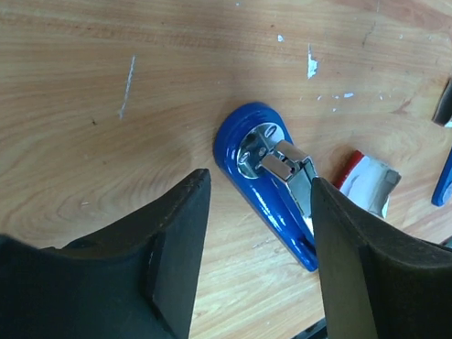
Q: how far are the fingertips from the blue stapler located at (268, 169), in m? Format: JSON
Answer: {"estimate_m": 0.014}
